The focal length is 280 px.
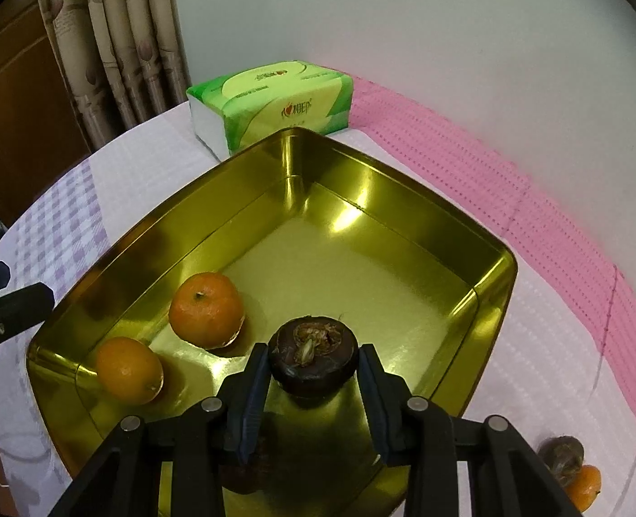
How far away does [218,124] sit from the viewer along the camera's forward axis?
195 millimetres

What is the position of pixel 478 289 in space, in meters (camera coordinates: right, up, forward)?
(0.106, -0.019, 0.161)

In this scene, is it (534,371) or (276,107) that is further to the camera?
(276,107)

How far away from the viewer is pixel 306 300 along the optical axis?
163 millimetres

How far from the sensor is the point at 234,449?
5.8 cm

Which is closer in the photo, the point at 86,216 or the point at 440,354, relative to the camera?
the point at 440,354

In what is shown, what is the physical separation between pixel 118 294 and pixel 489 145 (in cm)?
40.2

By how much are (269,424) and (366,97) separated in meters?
0.375

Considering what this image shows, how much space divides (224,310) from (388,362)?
0.300ft

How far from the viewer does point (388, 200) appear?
0.585 feet

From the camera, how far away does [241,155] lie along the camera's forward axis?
166 mm

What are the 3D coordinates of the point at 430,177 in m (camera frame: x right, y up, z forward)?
(0.105, 0.077, 0.239)

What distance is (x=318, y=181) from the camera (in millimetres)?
209

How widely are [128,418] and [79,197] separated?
28.3cm

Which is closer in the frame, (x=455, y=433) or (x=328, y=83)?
(x=455, y=433)

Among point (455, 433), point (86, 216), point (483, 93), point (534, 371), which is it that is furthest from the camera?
point (483, 93)

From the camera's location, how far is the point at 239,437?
0.062 meters

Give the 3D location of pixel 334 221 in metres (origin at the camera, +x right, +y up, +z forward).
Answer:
(0.012, 0.026, 0.196)

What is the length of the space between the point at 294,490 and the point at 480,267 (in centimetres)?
16.5

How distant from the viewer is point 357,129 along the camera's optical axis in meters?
0.270

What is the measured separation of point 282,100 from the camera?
0.661ft

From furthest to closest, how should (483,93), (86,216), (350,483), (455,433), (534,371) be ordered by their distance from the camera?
(483,93), (86,216), (534,371), (350,483), (455,433)

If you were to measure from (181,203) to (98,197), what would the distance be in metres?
0.160
